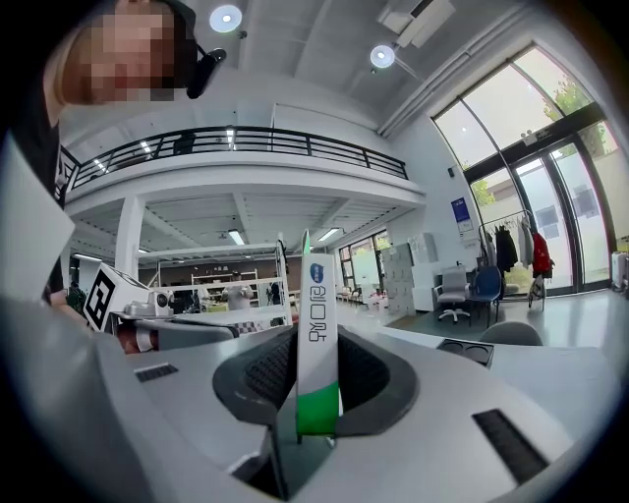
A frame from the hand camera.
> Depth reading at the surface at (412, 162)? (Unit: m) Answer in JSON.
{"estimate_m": 3.15}
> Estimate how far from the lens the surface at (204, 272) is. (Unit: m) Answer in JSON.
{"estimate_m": 4.95}
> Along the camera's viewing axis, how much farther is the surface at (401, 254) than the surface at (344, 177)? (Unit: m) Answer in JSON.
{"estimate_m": 1.13}
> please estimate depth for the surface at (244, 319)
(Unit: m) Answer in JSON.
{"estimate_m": 1.55}
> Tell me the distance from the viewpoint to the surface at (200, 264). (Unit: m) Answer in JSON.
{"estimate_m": 4.94}
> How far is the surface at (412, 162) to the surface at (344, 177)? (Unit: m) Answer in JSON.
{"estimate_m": 2.50}
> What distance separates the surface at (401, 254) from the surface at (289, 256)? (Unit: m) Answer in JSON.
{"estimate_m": 3.53}
